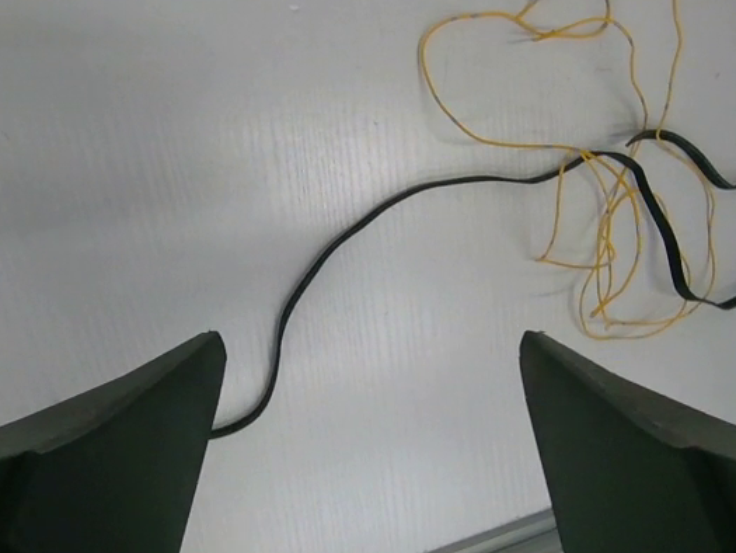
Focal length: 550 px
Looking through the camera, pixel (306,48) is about 25 centimeters away.
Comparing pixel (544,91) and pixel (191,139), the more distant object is pixel (544,91).
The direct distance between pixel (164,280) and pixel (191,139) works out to 6 centimeters.
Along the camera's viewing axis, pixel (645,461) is 8 centimeters out.
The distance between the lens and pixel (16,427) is 8 centimeters.
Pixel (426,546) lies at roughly 33 centimeters from the camera.
